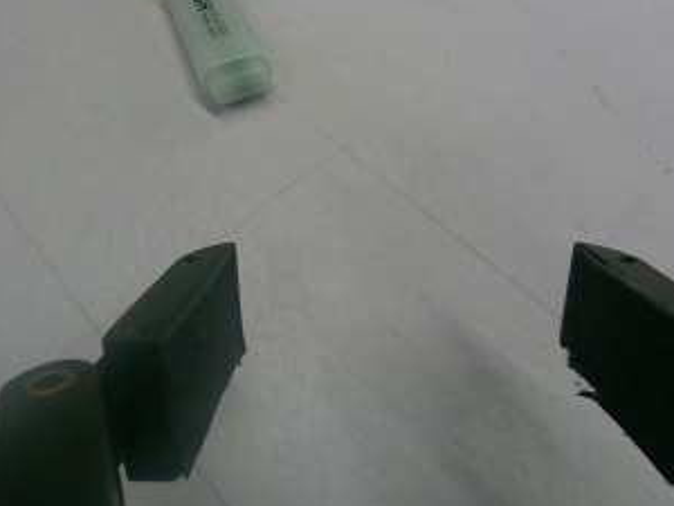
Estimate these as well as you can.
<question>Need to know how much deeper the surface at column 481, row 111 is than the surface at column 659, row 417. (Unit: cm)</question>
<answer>10.3 centimeters</answer>
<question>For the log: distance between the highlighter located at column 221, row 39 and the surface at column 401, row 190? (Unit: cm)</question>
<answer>8.4 centimeters</answer>
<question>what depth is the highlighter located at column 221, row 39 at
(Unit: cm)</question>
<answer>17.3 centimeters</answer>
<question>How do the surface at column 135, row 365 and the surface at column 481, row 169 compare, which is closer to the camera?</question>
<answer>the surface at column 135, row 365</answer>
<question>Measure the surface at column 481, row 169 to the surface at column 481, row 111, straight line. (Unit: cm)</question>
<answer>2.7 centimeters</answer>
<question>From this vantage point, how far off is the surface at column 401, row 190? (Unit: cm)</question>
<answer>15.9 centimeters</answer>
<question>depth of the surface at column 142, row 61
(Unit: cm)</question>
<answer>19.0 centimeters</answer>
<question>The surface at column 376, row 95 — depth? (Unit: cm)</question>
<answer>17.9 centimeters</answer>
